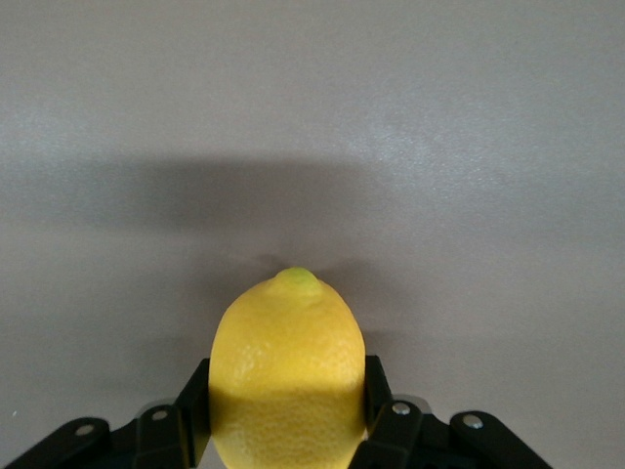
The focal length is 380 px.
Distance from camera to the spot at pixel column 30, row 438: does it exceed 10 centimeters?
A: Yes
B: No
A
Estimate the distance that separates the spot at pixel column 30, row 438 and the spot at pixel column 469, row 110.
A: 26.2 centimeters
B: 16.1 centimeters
A
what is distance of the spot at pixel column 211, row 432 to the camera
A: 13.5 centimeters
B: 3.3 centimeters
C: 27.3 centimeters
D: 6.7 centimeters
A
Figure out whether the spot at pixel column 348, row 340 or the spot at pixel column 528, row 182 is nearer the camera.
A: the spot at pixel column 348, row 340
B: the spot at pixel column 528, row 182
A
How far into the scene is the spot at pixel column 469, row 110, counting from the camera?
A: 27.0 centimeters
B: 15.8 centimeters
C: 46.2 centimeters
B
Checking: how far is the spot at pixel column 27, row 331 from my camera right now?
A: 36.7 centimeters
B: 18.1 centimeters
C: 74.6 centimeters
B
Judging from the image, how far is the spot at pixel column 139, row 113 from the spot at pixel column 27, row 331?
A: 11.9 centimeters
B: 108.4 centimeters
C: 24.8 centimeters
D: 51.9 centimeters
A
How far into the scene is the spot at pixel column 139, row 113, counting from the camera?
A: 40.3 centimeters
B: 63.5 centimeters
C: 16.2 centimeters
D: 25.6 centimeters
C
